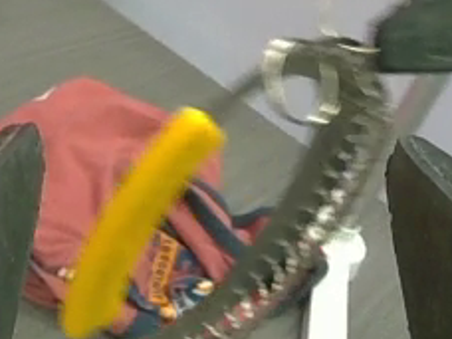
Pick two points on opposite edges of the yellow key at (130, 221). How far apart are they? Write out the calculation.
Physical size ≈ 1.4 cm
Opposite edges: (105, 206), (153, 235)
Size in the image = √((153 - 105)² + (235 - 206)²) = 56 px
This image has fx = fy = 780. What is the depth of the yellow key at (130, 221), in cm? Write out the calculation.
Depth = focal length · physical size / size in the image = 780 · 1.4 / 56 = 19.5 cm
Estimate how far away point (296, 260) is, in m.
0.212
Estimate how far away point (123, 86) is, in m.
0.800
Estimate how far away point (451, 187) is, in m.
0.111
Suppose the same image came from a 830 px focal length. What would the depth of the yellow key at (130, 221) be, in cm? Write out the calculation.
Depth = focal length · physical size / size in the image = 830 · 1.4 / 56 = 20.8 cm
